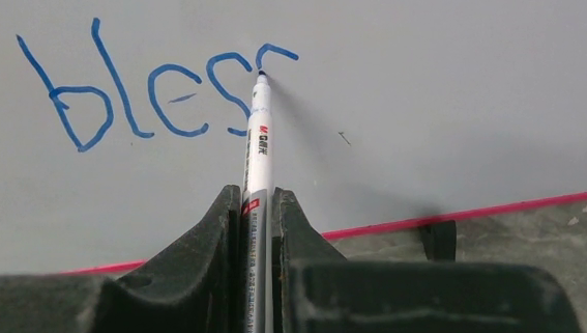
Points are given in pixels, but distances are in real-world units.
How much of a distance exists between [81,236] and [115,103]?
0.084m

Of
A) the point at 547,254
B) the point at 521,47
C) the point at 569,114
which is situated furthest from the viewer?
the point at 547,254

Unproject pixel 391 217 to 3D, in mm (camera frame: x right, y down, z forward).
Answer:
(54, 28, 251)

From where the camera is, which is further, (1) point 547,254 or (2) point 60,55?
(1) point 547,254

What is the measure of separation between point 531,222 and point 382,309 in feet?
0.970

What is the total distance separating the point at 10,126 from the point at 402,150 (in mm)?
186

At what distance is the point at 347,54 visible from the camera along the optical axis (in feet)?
0.637

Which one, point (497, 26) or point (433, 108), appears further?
point (433, 108)

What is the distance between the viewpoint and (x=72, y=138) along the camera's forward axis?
0.205 meters

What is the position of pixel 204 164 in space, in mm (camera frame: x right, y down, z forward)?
(-44, -1, 220)

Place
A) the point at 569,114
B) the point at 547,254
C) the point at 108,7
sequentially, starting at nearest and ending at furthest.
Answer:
the point at 108,7 → the point at 569,114 → the point at 547,254

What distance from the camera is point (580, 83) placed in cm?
21.2

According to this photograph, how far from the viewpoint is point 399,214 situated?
250 mm

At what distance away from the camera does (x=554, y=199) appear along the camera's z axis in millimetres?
254

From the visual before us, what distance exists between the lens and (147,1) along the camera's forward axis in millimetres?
174

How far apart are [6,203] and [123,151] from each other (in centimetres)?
7.0

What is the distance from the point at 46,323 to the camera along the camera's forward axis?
0.036m

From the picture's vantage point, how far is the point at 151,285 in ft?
0.247

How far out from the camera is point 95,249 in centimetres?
24.4

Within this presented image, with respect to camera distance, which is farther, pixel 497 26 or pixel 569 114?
pixel 569 114

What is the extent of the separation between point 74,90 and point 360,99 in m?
0.128

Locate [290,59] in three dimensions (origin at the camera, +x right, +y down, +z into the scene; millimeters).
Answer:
(-2, -46, 194)

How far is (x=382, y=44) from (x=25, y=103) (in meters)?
0.159
